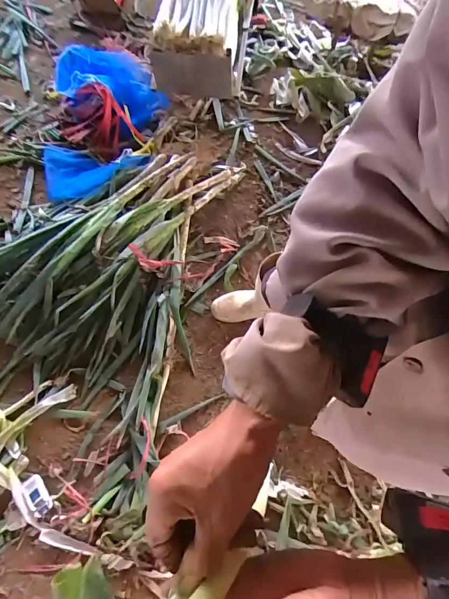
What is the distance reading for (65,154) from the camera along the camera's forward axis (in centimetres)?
155.6

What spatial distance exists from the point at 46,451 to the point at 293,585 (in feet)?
3.923

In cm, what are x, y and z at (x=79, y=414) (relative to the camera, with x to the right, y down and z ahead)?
(-50.1, 39.7, 123.9)

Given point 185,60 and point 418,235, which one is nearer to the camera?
point 418,235

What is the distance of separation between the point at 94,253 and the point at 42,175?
620 mm

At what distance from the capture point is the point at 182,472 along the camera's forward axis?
256 millimetres

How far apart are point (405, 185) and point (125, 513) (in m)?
1.239

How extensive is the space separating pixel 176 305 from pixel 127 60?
1.140 m

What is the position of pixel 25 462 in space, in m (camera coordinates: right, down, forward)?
(-0.661, 0.543, 1.190)

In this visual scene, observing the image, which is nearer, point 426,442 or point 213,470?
point 213,470

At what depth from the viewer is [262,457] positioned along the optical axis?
0.262 meters

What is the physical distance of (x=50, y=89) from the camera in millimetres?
1711

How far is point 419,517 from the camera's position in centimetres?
26.2

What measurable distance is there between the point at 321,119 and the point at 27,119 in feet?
4.493

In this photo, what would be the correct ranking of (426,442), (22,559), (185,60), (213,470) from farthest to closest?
(185,60)
(22,559)
(426,442)
(213,470)

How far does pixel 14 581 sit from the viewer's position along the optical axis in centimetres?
111.9

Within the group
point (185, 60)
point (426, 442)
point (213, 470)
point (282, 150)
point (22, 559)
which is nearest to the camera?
point (213, 470)

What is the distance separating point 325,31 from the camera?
173.6cm

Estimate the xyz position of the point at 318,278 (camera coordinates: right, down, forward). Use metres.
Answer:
(0.074, -0.017, 0.282)

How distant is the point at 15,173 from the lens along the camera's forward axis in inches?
62.20

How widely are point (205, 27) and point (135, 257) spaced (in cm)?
105.0

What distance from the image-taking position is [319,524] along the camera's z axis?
114.9 centimetres
